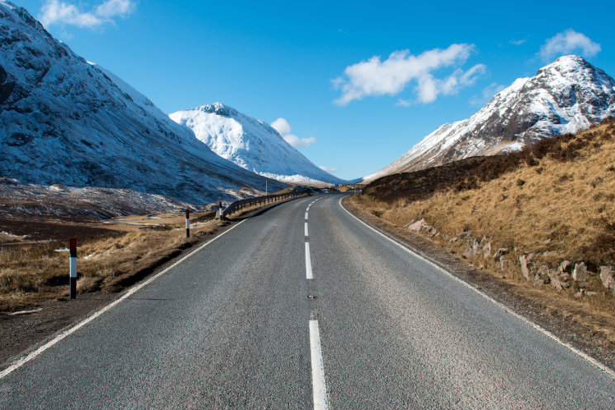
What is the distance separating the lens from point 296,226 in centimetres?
1900

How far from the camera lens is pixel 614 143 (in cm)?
1313

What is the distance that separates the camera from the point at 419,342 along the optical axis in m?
5.09

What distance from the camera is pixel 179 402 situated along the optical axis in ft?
12.0

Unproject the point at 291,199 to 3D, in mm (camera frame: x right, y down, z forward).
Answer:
(-2107, -769, 52625)

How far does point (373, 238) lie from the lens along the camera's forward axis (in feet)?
48.0

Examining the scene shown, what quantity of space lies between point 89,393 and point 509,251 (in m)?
9.22

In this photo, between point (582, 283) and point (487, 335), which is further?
point (582, 283)

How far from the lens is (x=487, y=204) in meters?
14.0

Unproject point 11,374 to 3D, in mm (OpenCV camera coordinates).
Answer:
(-3175, 1811, 4209)

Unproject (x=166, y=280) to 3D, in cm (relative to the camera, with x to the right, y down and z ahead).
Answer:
(-304, 162, 846)

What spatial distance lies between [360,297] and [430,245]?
22.2 feet

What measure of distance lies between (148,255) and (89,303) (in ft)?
15.2

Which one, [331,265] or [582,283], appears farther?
[331,265]

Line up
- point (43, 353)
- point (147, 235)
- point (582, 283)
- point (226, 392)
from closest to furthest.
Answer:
1. point (226, 392)
2. point (43, 353)
3. point (582, 283)
4. point (147, 235)

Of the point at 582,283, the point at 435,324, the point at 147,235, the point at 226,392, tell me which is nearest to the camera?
the point at 226,392

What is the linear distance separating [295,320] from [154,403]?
248 centimetres

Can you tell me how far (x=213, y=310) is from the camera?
6.29 metres

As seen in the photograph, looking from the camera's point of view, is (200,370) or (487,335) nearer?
(200,370)

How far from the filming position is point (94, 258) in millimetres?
12943

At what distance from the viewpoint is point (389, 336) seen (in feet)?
17.2

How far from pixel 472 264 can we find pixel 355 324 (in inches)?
228

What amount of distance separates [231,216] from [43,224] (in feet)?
67.8
